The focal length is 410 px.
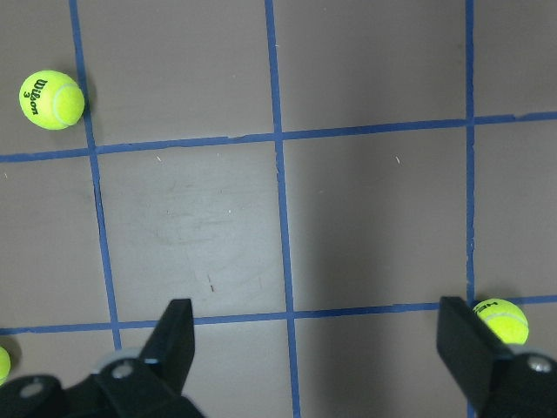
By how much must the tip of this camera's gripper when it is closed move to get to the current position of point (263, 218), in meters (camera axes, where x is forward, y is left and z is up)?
(0.374, 0.041, 0.025)

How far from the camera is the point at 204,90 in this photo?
511 millimetres

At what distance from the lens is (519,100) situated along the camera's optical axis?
19.87 inches

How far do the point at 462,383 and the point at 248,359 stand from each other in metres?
0.476

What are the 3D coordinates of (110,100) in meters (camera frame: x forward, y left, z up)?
(0.515, 0.221, 0.135)

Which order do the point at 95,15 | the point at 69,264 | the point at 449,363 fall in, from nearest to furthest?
the point at 449,363 < the point at 95,15 < the point at 69,264

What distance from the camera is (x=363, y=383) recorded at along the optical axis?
56.2 cm

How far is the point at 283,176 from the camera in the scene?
52.5 centimetres

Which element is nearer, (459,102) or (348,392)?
(459,102)

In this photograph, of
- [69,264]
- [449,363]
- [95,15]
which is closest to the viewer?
[449,363]

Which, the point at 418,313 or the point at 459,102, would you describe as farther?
the point at 418,313

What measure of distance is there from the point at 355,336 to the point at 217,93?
36.8cm

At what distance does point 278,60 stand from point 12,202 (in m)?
0.394

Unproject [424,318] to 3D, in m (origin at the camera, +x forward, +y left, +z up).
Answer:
(0.547, -0.186, -0.149)

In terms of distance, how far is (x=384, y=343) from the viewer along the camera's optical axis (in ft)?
1.816

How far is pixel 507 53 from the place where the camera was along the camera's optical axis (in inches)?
19.56

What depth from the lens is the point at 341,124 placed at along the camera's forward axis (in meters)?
0.514

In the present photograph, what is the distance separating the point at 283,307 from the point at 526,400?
480 millimetres

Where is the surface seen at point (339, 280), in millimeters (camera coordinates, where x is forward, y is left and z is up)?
(542, -72, -98)

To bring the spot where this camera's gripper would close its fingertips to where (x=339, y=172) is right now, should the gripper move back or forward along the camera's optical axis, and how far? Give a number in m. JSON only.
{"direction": "forward", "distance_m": 0.363}

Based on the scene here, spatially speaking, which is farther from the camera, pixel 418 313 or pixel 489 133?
pixel 418 313

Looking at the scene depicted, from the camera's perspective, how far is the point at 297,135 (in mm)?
517

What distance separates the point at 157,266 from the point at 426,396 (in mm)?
411

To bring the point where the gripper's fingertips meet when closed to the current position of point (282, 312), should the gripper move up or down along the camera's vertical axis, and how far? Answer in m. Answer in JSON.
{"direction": "down", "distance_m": 0.103}

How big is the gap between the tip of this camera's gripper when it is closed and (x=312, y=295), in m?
0.396

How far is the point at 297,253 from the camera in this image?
21.20 inches

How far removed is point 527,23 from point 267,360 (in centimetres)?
54.3
